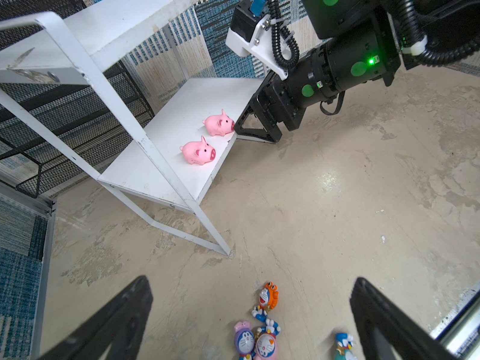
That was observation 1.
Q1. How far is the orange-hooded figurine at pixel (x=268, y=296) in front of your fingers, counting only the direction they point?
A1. Close to 13.3 cm.

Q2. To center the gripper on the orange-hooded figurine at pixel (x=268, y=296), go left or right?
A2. Pretty sure it's right.

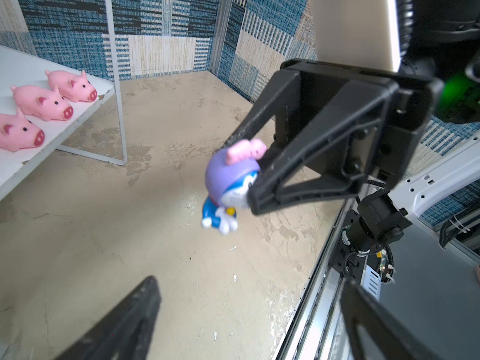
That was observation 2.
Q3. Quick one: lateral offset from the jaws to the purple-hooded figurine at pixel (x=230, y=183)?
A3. Maybe 0.9 cm to the left.

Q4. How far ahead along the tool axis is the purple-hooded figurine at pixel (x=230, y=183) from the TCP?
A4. Roughly 1.7 cm ahead of the tips.

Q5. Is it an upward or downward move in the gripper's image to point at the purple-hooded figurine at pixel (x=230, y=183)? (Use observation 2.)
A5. Up, in its own frame.

